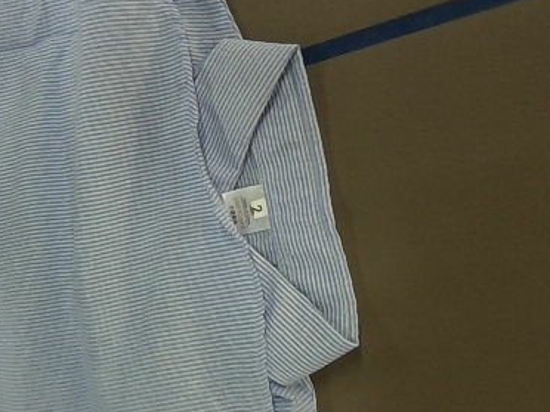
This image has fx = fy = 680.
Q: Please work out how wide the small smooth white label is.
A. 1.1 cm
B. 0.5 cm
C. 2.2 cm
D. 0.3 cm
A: C.
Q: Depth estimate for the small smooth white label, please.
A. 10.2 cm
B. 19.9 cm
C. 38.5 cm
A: C.
